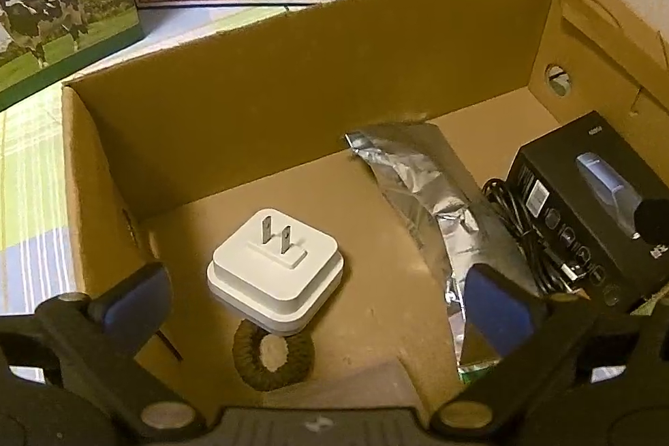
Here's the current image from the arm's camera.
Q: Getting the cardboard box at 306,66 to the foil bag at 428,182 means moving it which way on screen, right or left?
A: right
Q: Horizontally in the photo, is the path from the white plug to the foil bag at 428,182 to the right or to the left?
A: right
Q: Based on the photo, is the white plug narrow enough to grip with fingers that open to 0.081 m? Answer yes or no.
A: Yes
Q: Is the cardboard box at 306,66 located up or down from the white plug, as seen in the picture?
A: up
